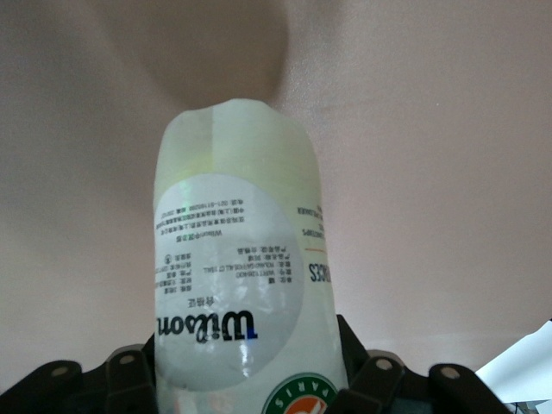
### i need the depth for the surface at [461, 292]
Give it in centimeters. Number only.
40.3

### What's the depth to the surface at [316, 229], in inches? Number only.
5.0

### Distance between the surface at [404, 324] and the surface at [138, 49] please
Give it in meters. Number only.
0.461

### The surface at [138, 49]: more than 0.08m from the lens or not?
Yes

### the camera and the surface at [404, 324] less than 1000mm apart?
Yes

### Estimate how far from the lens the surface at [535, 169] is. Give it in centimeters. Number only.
24.7

